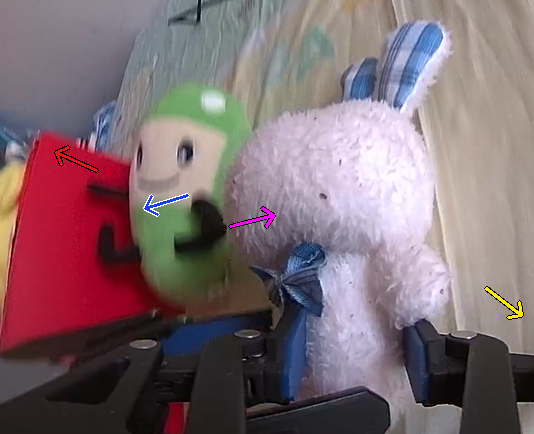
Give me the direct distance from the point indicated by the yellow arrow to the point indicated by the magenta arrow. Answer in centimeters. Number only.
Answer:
8.7
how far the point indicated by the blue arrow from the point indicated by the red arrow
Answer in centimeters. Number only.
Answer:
9.8
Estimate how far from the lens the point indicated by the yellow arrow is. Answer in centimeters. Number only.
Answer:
13.8
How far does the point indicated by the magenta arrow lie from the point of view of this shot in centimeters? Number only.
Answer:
13.9
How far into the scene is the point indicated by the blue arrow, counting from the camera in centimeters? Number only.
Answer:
27.3
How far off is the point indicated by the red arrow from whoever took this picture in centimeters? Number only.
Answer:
31.6
